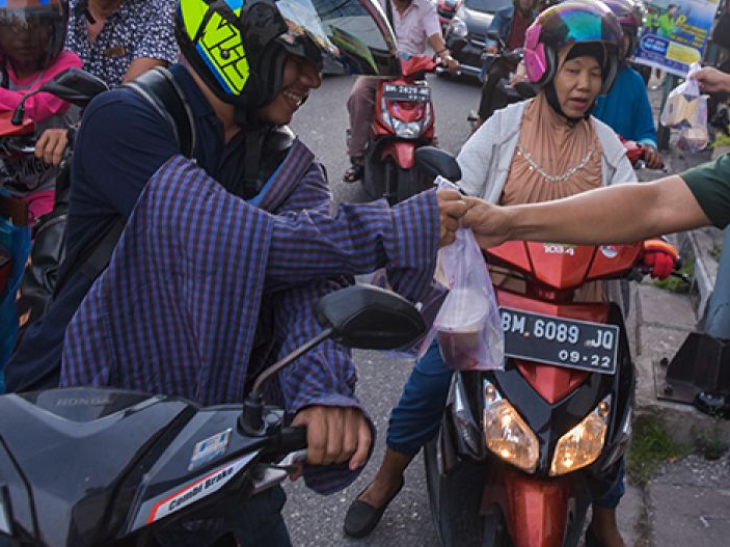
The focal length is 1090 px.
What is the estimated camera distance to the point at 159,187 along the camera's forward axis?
2108 millimetres

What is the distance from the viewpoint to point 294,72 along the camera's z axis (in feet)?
7.80

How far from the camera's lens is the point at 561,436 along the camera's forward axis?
117 inches

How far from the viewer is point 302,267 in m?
2.14

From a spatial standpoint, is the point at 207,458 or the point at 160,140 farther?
the point at 160,140

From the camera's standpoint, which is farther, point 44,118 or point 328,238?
point 44,118

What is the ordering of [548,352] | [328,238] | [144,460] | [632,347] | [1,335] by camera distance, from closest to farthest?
[144,460], [328,238], [548,352], [1,335], [632,347]

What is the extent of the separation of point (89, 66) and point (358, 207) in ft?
8.64

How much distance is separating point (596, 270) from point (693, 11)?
3.41 metres

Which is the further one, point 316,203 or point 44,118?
point 44,118

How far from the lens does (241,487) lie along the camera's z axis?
1879 mm

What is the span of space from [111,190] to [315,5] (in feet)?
1.90

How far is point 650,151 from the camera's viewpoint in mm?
4698

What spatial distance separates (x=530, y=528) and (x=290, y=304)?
1033 millimetres

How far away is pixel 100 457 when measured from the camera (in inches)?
69.9

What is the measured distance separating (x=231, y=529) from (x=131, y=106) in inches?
35.4

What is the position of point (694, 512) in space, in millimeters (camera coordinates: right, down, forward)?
(1341, 975, 4391)

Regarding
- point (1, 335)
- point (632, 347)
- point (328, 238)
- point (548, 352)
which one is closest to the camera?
point (328, 238)

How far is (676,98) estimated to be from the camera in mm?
4847

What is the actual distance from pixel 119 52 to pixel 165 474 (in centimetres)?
309

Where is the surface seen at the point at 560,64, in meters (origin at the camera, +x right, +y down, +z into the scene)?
(0.69, -0.73, 3.77)

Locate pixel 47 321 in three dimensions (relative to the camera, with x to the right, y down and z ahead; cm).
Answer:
(-67, 10, 239)

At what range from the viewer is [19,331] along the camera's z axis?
3.94 meters
